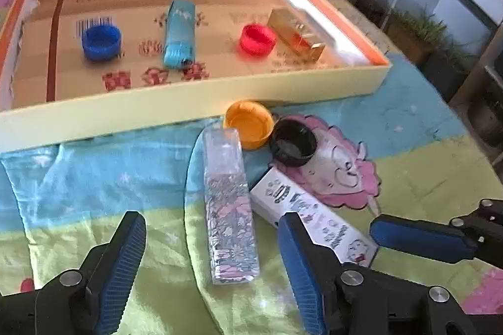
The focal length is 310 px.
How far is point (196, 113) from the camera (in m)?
0.19
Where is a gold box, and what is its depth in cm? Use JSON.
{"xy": [297, 34], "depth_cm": 25.4}
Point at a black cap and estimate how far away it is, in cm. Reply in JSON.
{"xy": [293, 142], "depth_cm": 18.7}
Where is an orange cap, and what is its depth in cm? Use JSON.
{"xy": [248, 122], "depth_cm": 19.2}
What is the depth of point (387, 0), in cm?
129.4
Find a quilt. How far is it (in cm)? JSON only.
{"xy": [72, 196], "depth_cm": 14.7}
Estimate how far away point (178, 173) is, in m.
0.17
